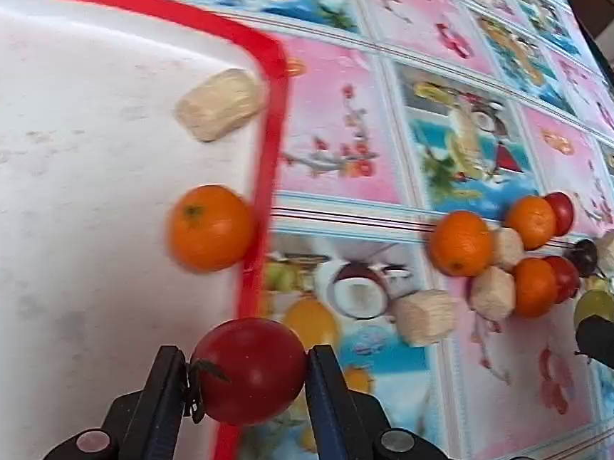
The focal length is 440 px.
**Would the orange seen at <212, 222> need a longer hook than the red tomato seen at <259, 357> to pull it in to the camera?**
yes

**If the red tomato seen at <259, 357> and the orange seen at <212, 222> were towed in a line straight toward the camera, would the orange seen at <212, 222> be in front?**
no

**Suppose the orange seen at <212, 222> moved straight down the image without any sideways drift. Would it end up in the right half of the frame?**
no

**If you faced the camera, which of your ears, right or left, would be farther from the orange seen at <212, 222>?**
left

